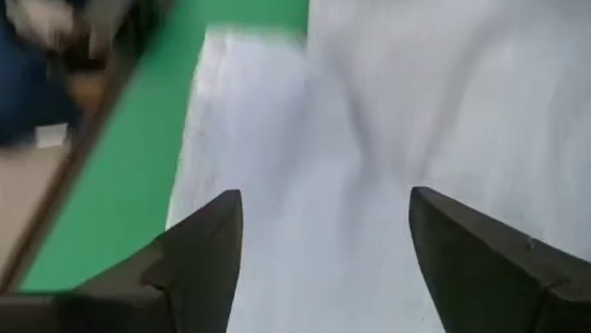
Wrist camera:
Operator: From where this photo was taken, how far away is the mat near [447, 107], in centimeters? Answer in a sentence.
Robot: The z-distance from the camera to the mat near [447, 107] is 28.5 cm.
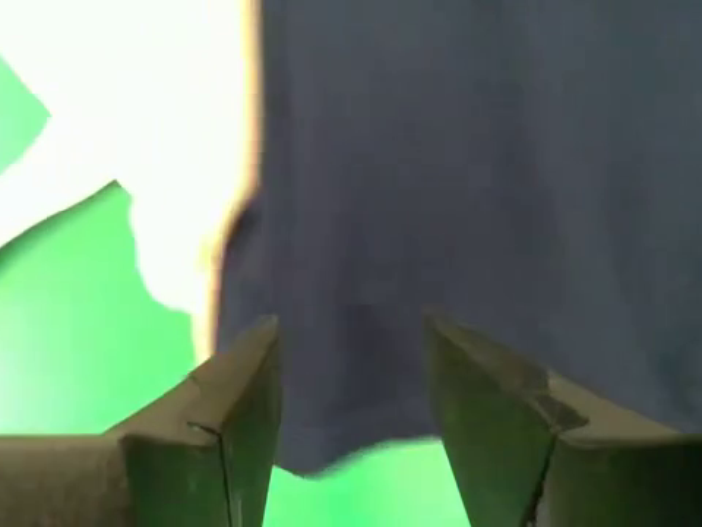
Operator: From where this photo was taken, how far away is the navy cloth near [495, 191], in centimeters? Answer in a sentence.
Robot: The z-distance from the camera to the navy cloth near [495, 191] is 22.8 cm.
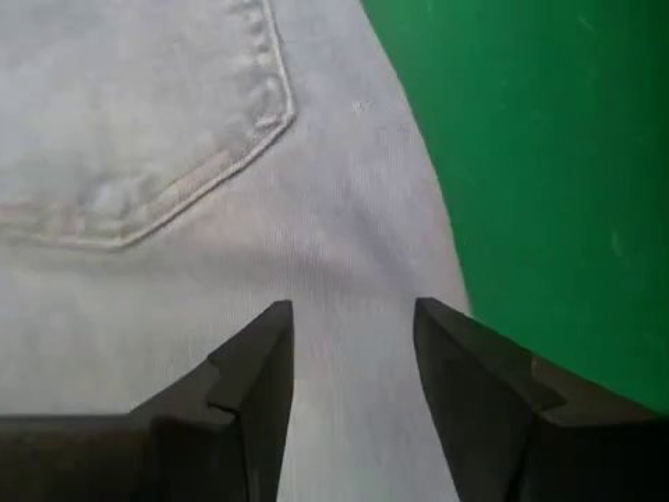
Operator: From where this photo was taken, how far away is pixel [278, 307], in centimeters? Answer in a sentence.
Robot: The z-distance from the camera to pixel [278, 307] is 9.9 cm.
